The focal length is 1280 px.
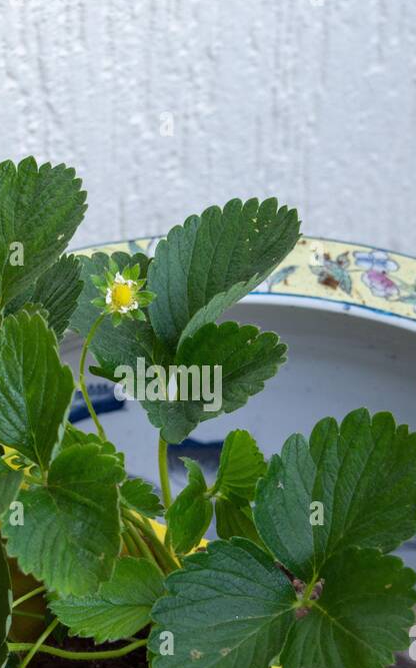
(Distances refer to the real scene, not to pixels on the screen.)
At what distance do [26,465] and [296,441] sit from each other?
109mm

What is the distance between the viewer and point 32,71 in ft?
3.01

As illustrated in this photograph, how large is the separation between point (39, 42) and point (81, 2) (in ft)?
0.13

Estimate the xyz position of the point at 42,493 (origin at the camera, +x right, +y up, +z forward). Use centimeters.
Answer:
(-6, -6, 48)

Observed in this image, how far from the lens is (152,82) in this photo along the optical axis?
0.99 metres

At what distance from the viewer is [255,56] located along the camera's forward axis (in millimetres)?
1046

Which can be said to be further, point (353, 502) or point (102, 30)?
point (102, 30)

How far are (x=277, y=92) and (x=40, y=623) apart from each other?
1.90 ft

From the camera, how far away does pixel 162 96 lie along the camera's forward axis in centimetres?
101

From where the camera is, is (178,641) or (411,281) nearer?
(178,641)

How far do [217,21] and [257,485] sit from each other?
58 centimetres

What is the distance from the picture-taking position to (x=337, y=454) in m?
0.52

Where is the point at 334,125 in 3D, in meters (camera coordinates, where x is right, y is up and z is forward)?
(0.11, 0.18, 1.15)

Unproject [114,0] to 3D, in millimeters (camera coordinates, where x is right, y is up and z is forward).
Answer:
(-67, 236, 930)

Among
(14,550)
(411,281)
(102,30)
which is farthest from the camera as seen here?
(102,30)

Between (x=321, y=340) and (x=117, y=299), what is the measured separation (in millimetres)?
267

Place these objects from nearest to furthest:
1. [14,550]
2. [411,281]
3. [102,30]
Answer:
[14,550]
[411,281]
[102,30]

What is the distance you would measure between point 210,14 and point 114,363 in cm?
49

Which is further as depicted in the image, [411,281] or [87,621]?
[411,281]

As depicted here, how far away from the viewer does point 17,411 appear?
0.48 metres

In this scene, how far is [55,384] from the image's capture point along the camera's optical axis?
1.52 feet

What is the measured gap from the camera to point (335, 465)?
52 cm

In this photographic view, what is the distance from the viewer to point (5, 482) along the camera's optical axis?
461mm
